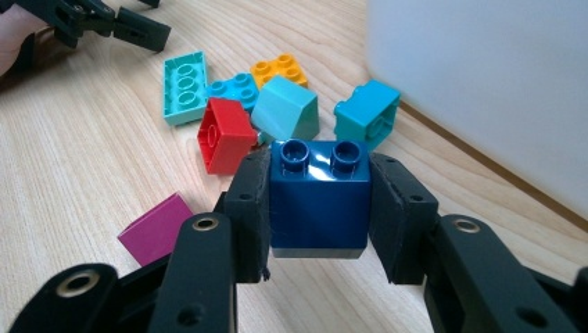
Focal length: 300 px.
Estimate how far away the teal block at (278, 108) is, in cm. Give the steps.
Physical span ≈ 3.7 cm
Edge pixels: (255, 110), (317, 105)
Span in the image = √((317 − 255)² + (110 − 105)²) = 62 px
Depth = focal length × physical span / span in the image = 300 × 3.7 / 62 = 17.9 cm
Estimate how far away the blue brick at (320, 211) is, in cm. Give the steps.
Physical span ≈ 4.0 cm
Edge pixels: (320, 142), (320, 257)
Span in the image = 257 − 142 = 115 px
Depth = focal length × physical span / span in the image = 300 × 4.0 / 115 = 10.4 cm
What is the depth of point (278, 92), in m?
0.170
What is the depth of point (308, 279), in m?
0.142
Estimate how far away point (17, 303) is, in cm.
15.2
